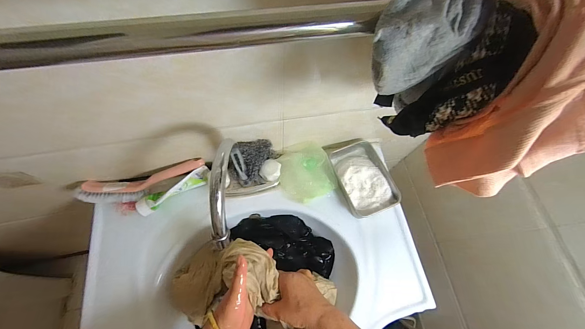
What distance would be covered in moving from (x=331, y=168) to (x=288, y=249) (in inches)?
7.61

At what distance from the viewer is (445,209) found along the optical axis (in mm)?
631

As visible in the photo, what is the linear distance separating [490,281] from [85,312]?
768 millimetres

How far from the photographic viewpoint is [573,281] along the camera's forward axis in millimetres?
369

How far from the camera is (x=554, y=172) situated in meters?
0.363

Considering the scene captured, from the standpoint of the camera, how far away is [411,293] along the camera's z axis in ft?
1.521

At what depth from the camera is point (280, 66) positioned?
311 millimetres

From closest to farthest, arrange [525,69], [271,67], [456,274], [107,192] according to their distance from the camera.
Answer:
[525,69]
[271,67]
[107,192]
[456,274]

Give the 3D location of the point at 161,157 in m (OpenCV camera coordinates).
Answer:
(-0.241, -0.013, 0.469)

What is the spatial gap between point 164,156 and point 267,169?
0.622ft

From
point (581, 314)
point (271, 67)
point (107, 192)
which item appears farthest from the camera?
point (107, 192)

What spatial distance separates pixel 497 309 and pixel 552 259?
197 millimetres

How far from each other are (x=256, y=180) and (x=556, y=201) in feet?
1.562

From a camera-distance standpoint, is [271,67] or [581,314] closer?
[271,67]

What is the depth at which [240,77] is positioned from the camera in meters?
0.316

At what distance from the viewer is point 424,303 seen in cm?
45.5

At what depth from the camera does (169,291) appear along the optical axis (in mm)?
468

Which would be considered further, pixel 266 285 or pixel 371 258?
pixel 371 258

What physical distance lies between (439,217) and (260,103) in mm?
556

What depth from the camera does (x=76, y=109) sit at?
1.023 feet

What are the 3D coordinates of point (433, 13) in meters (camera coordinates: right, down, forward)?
(0.072, -0.078, 0.131)

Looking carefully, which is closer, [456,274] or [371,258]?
[371,258]

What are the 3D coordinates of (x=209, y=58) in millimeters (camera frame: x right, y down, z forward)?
(-90, -114, 275)
